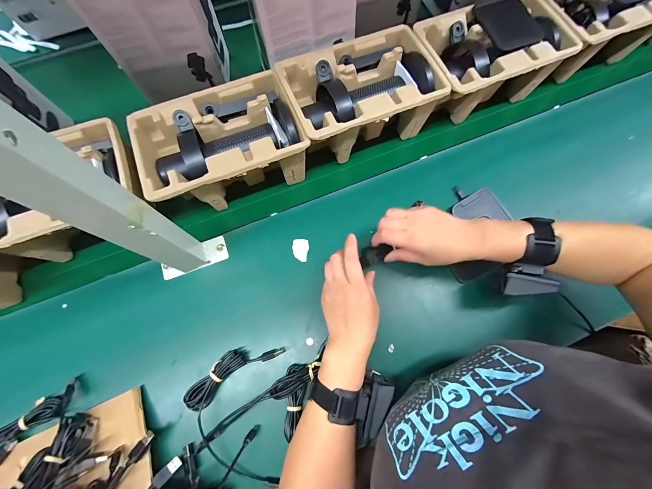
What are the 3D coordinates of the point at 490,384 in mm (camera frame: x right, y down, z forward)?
(149, 127, 250)

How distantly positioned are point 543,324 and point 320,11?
0.558 meters

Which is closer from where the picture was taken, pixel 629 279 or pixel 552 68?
pixel 629 279

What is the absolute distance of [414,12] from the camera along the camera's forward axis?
1.793 ft

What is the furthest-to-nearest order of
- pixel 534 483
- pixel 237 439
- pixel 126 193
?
pixel 237 439, pixel 126 193, pixel 534 483

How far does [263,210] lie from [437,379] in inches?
14.86

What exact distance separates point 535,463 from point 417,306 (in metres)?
0.228

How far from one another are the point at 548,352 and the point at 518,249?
0.116 m

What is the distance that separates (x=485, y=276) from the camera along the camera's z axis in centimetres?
41.1

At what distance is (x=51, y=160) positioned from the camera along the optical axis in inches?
7.40

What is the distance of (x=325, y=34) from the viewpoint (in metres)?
0.432

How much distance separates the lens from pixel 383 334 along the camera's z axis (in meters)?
0.393

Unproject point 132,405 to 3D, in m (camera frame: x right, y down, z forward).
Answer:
(-0.249, 0.208, 0.354)

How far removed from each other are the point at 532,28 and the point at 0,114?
649 millimetres

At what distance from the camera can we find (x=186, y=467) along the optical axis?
0.341 m

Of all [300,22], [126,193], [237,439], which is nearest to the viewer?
[126,193]

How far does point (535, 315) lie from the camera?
0.406 metres

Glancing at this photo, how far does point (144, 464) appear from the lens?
32.7cm

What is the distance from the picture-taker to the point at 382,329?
0.394 meters

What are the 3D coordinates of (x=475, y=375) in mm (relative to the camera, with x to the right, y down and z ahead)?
(143, 125, 263)

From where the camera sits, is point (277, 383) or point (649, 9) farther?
point (649, 9)

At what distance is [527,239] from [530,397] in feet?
0.583
